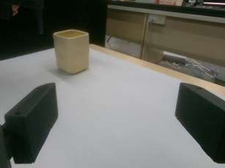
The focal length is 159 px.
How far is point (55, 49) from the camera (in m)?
0.444
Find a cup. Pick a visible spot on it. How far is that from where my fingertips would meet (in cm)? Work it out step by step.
Where the fingertips would meet: pixel (115, 93), depth ≈ 11.2 cm
Cup: pixel (73, 52), depth ≈ 42.1 cm
Ahead = object depth − fingertip depth = 42.1 − 11.2 = 30.9 cm
Right of the fingertips ≈ -8.6 cm
Down from the fingertips ≈ -8.5 cm
Total distance = √(ahead² + right² + down²) = √(30.9² + (-8.6)² + (-8.5)²) = 33.2 cm
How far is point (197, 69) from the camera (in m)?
2.030
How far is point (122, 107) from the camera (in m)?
0.339
